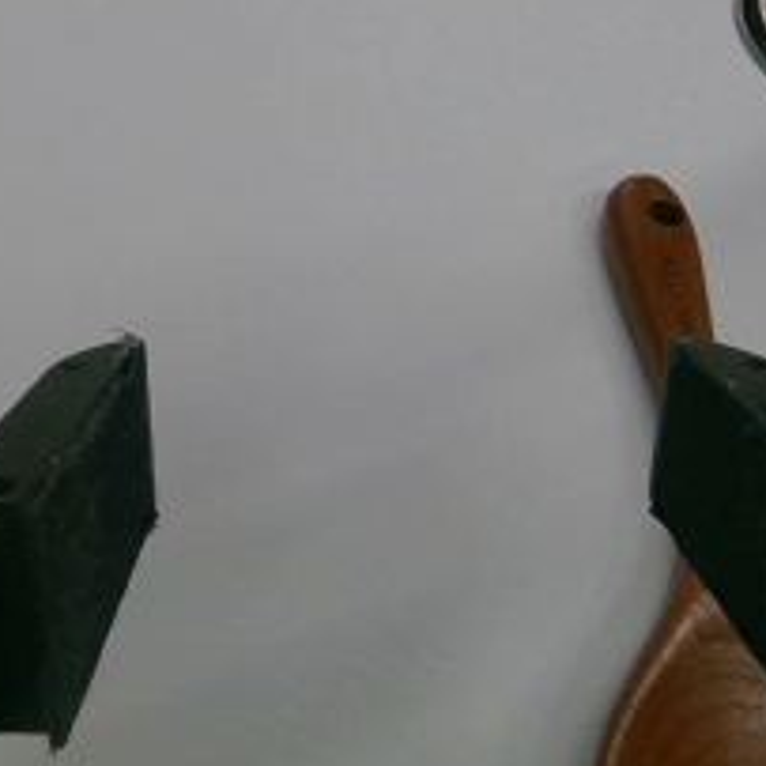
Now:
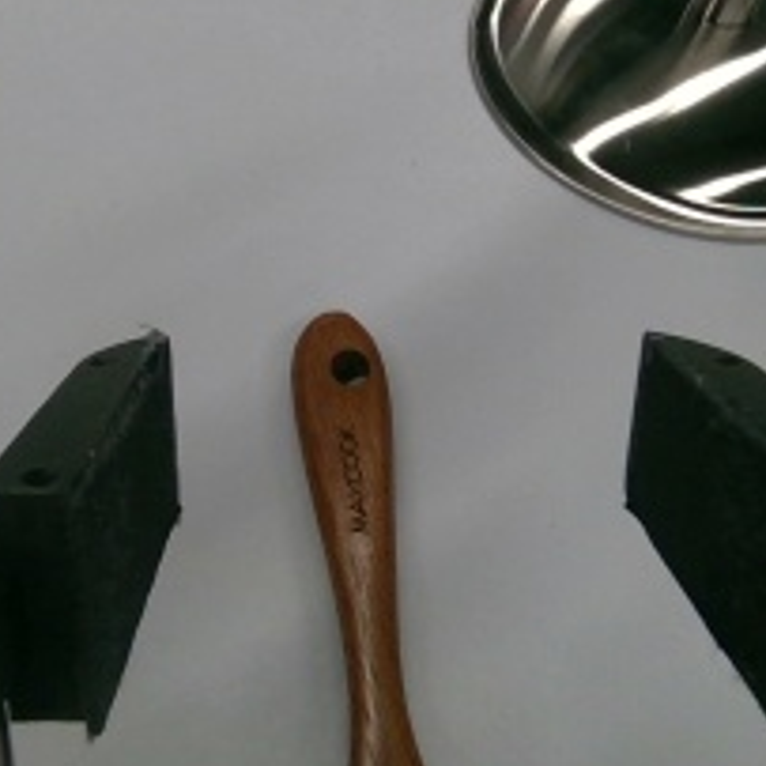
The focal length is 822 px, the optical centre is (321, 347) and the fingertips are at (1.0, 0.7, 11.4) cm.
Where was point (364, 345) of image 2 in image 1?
[675, 201]
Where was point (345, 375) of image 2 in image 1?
[668, 219]
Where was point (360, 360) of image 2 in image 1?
[675, 210]
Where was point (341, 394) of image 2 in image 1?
[665, 232]
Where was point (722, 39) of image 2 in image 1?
out of view
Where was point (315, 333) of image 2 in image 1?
[632, 186]
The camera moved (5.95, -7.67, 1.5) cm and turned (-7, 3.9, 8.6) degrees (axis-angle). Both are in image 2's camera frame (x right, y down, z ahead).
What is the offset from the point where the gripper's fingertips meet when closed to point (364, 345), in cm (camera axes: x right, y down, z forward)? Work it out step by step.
In image 1: (675, 201)
Lens distortion: small
Without the rotation = (675, 201) rotated by (7, -3.9, -8.6) degrees = (588, 52)
Shift in y = 52 - 345 = -293 px
Pixels from centre = 52 - 347 = -295 px
Depth = (focal length * move down - pixels from centre * move ahead) / shift = (822 * (-7.67) - (-295) * 1.5) / (-293) = (-6304.74 - (-442.5)) / (-293) = -5862.24 / (-293) = 20.0 cm
Right of the camera = (x - centre x) * depth / focal length = (364 - 321) * 20.0 / 822 = 1.0 cm
Down from the camera = (y - centre y) * depth / focal length = (345 - 347) * 20.0 / 822 = 0.0 cm
From the fingertips = (right, down, depth) - fingertips = (1.0, 0.0, 20.0) - (1.0, 0.7, 11.4) = (0.0, -0.7, 8.6) cm
Would the fingertips close on that exact spot? no
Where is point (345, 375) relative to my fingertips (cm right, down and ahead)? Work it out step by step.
In image 1: (668, 219)
Lens distortion: small
Without the rotation = (668, 219) rotated by (7, -3.9, -8.6) degrees = (583, 71)
Shift in y = 71 - 375 = -304 px
Pixels from centre = 71 - 347 = -276 px
Depth = (focal length * move down - pixels from centre * move ahead) / shift = (822 * (-7.67) - (-276) * 1.5) / (-304) = (-6304.74 - (-414)) / (-304) = -5890.74 / (-304) = 19.4 cm
Right of the camera = (x - centre x) * depth / focal length = (345 - 321) * 19.4 / 822 = 0.6 cm
Down from the camera = (y - centre y) * depth / focal length = (375 - 347) * 19.4 / 822 = 0.7 cm
From the fingertips = (right, down, depth) - fingertips = (0.6, 0.7, 19.4) - (1.0, 0.7, 11.4) = (-0.4, 0.0, 8.0) cm
Would the fingertips close on that exact spot? no
